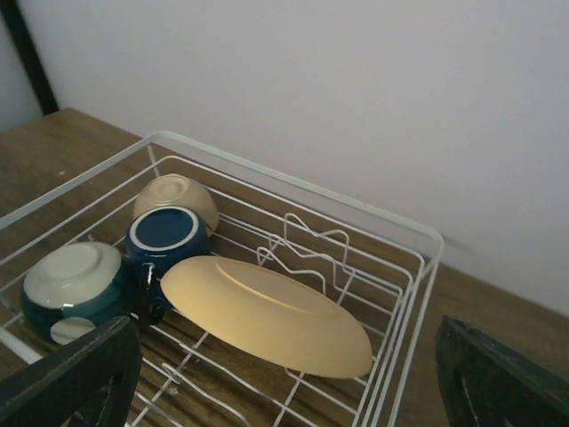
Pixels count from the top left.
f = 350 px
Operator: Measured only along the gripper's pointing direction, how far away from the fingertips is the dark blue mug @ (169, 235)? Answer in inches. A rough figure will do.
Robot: ~10in
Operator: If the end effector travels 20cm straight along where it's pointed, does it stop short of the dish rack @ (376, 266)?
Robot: yes
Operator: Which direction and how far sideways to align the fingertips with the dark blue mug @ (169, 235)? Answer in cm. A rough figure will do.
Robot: 12cm left
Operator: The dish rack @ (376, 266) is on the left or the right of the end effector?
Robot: right
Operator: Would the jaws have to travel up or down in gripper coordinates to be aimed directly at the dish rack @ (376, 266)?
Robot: down
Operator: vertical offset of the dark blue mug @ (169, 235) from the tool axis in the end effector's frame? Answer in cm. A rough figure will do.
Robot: 10cm down
